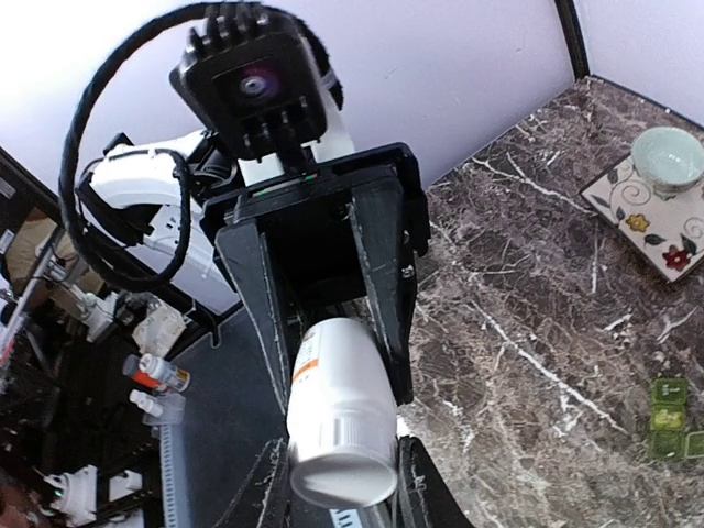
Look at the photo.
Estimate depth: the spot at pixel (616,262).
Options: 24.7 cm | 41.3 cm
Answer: 41.3 cm
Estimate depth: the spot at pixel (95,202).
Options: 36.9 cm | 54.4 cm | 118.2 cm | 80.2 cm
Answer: 36.9 cm
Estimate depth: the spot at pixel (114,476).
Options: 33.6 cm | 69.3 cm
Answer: 69.3 cm
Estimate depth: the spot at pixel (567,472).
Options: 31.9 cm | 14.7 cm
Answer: 31.9 cm
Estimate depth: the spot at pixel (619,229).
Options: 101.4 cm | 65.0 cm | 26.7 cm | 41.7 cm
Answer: 41.7 cm
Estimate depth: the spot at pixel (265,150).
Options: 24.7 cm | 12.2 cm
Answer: 12.2 cm
